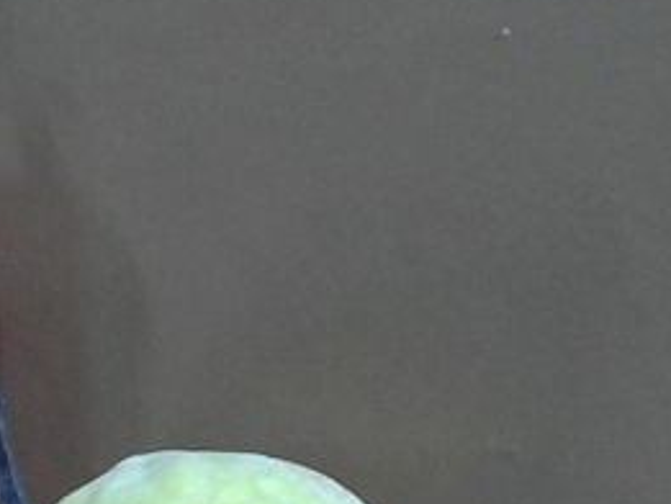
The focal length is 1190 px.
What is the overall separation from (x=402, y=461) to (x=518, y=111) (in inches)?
2.94

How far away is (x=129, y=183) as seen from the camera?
255 mm

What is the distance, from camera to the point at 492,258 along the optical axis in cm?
24.1

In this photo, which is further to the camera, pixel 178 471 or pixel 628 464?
pixel 628 464

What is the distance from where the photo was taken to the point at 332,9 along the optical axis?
244 millimetres

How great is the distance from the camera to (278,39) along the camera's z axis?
0.247 m

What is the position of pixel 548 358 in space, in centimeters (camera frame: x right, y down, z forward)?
(4.2, 2.1, 24.0)

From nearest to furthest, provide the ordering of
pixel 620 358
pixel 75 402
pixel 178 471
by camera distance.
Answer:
pixel 178 471 < pixel 620 358 < pixel 75 402

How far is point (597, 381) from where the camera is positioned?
0.238 metres

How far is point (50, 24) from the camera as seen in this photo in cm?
25.6

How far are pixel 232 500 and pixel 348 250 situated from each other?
62 millimetres

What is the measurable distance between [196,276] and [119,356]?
25mm

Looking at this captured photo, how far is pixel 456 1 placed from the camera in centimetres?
23.9

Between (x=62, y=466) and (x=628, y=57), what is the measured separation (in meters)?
0.147

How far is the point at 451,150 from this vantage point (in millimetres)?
241

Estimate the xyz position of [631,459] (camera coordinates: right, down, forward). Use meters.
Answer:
(0.058, 0.040, 0.238)

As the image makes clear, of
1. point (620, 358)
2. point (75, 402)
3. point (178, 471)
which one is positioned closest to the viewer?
point (178, 471)

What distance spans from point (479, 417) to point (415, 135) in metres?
0.059

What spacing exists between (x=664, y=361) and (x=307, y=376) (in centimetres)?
7.1

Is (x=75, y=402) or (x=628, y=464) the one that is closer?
(x=628, y=464)

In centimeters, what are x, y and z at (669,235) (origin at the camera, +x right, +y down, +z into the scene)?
(6.4, -0.3, 23.4)

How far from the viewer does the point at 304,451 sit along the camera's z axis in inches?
9.85

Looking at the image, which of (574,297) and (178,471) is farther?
(574,297)
